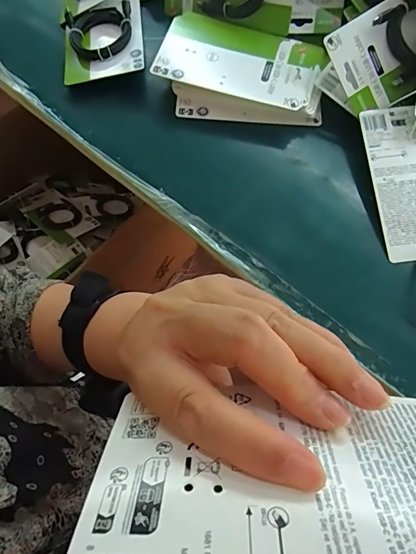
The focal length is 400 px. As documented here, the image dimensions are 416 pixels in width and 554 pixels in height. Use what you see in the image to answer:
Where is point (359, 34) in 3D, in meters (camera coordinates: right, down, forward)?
(0.170, -0.272, 0.446)

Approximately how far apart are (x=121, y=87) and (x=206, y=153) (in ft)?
0.44

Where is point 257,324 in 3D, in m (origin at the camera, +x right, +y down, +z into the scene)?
(0.018, 0.017, 0.143)

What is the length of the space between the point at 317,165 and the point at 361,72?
0.371ft

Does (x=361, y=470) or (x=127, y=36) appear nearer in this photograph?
(x=361, y=470)

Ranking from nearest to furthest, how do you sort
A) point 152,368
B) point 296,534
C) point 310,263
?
point 296,534, point 152,368, point 310,263

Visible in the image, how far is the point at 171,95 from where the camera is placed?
506mm

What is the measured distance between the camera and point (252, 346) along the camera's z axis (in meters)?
0.14

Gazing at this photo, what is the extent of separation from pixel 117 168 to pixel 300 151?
0.22 meters

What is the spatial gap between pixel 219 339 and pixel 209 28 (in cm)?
50.0

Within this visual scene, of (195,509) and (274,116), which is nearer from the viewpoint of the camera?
(195,509)

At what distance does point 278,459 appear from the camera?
125 millimetres

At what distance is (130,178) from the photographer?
1.505ft

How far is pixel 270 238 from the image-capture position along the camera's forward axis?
435mm

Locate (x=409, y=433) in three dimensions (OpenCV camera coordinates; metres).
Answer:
(0.078, 0.060, 0.150)

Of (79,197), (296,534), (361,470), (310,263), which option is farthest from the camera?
(79,197)

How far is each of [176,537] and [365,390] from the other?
0.277 feet

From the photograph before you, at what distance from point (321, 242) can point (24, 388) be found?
0.32m

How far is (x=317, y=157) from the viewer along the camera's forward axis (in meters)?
0.48

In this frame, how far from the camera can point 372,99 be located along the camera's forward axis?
0.46 metres

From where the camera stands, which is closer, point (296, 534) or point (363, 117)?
point (296, 534)

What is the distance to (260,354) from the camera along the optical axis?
5.46 inches

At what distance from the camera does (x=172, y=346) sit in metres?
0.16
